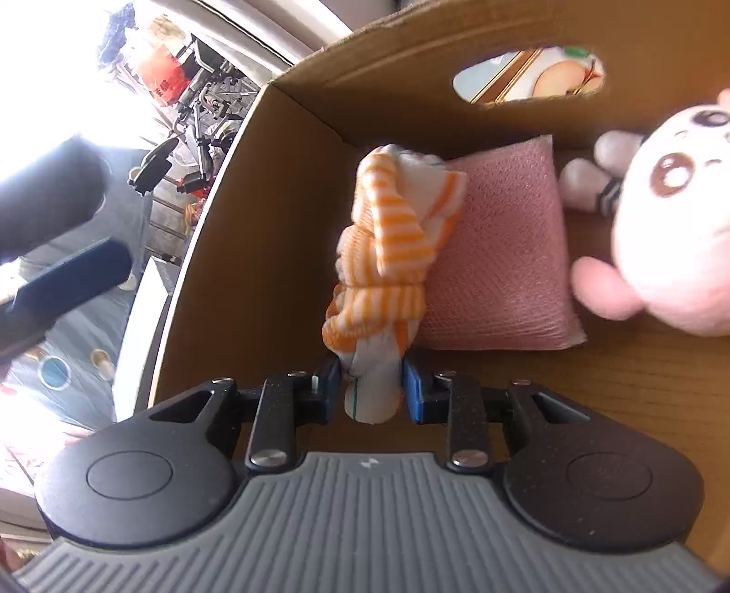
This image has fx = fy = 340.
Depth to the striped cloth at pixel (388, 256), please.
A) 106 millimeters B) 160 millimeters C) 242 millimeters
A
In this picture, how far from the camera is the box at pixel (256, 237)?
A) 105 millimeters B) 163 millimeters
B
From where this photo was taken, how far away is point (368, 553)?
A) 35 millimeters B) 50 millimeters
A
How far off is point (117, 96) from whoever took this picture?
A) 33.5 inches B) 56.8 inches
B
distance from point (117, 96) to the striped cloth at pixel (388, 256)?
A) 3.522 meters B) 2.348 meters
B
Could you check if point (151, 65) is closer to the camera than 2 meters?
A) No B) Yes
B
